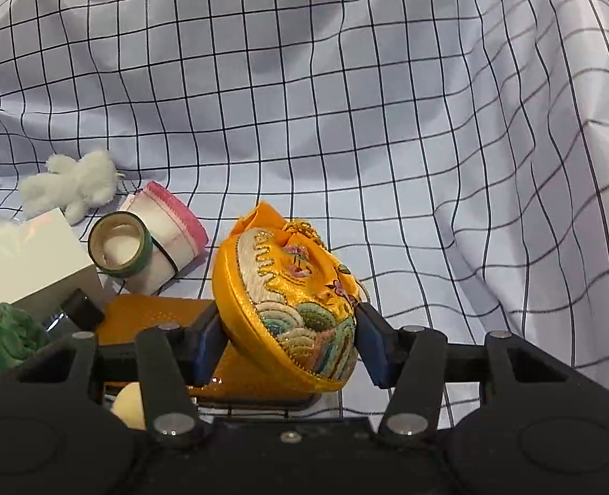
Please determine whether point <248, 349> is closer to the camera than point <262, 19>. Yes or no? yes
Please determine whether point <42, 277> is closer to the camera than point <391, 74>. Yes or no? yes
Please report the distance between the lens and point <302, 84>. 38.0 cm
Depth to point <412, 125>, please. 38.4 cm
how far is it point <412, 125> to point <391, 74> 5.7 cm
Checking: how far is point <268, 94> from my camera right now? 39.2 cm
